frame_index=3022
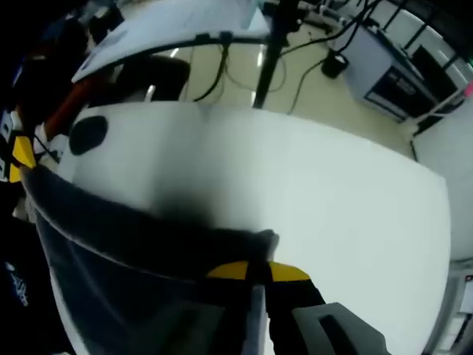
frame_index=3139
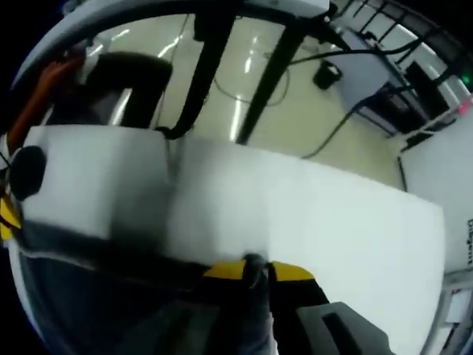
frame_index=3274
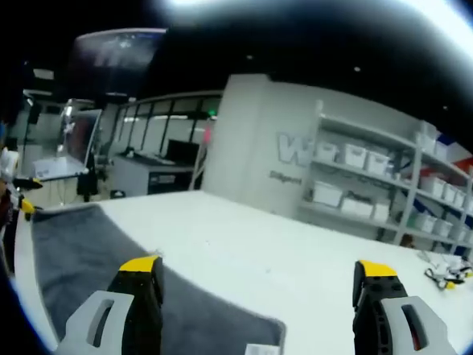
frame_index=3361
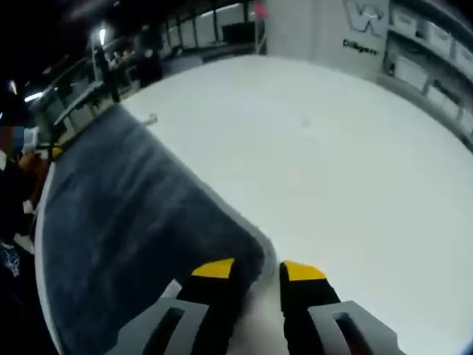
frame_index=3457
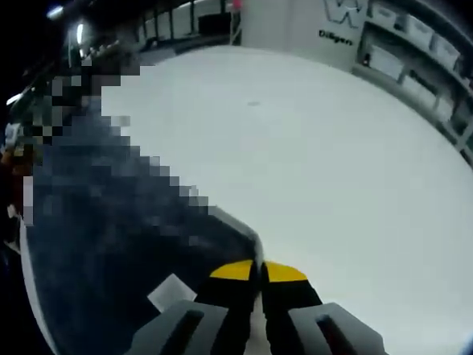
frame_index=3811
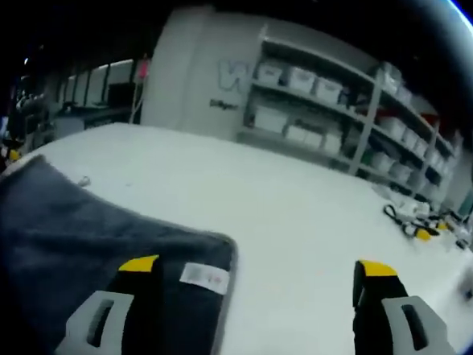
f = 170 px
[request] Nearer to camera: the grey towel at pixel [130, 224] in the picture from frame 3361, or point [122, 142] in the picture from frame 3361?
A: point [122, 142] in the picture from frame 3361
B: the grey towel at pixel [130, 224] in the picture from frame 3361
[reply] B
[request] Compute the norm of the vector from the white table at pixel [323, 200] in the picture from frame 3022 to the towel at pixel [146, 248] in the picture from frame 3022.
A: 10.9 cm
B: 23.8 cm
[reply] B
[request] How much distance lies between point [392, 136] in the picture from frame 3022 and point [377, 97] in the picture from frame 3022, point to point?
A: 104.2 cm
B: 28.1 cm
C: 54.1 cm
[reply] C
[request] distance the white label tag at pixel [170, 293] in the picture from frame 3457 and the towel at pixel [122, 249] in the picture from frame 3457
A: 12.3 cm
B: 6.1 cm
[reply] B
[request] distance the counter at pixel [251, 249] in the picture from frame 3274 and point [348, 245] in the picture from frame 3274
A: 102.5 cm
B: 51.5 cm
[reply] B
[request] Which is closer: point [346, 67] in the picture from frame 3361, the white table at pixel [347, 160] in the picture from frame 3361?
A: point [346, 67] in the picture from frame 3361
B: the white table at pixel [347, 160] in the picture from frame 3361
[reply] B
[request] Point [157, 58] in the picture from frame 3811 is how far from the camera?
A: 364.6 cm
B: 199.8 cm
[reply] B
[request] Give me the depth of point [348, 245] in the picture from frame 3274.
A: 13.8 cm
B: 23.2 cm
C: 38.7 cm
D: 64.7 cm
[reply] D
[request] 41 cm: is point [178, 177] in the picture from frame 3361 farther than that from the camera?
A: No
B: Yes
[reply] A
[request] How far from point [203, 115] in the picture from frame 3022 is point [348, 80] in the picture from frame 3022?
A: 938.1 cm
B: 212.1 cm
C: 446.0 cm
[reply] B
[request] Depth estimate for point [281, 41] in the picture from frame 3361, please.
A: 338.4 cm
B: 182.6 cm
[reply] B
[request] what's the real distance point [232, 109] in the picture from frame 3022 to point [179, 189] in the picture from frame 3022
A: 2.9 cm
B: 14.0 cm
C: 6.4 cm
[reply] B
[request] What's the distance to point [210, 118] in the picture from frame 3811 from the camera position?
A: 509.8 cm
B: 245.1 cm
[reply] B
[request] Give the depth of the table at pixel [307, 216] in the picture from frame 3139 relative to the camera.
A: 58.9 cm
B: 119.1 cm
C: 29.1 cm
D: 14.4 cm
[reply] D
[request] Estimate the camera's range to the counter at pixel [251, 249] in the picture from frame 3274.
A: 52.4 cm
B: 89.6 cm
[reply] A
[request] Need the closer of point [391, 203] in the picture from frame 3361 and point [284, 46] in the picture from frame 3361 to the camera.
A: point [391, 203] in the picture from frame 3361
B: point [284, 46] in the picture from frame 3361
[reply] A
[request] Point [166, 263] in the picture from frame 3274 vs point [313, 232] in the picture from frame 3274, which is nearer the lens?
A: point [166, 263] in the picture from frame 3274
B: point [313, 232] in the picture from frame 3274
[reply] A
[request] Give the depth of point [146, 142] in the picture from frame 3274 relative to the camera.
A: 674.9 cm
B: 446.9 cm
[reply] B
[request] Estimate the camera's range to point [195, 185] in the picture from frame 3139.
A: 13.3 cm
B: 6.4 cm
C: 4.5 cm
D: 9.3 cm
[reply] A
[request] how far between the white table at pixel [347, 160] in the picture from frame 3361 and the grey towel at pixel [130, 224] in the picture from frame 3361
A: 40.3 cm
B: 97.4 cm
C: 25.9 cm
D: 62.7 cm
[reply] C
